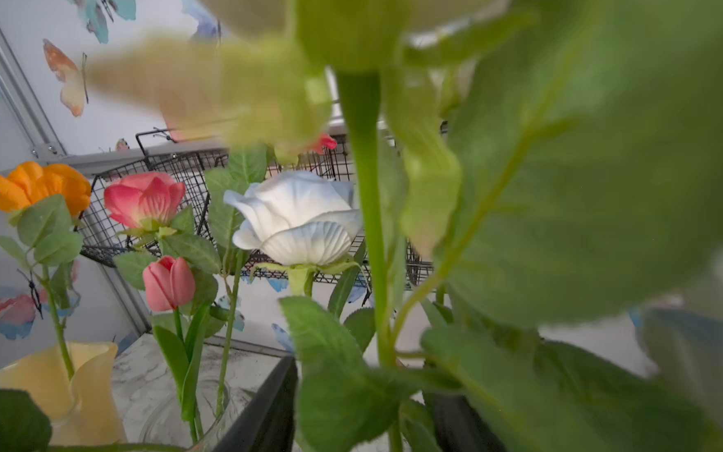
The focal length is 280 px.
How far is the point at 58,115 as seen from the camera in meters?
0.502

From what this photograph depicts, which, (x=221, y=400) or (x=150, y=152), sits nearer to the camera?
(x=221, y=400)

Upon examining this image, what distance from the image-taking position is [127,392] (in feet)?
1.718

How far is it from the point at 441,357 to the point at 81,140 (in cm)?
73.7

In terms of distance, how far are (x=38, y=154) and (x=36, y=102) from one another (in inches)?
3.54

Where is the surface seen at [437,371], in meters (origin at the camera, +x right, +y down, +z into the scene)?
(0.019, 0.033, 0.069)

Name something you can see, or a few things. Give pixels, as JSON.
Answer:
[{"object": "flower stem", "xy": [371, 228]}]

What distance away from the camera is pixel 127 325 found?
659mm

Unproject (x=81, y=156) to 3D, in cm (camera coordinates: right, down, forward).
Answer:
(-52.7, -12.3, 50.7)

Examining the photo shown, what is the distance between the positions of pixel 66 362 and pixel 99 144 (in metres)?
0.385

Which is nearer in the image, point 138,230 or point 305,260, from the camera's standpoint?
point 305,260

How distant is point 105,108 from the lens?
46.9cm

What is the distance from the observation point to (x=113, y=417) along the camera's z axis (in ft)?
1.053

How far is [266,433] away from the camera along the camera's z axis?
7.1cm

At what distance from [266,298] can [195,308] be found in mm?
301

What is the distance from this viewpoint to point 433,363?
0.242ft

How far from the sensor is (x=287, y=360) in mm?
90

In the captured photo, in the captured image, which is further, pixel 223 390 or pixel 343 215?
pixel 223 390
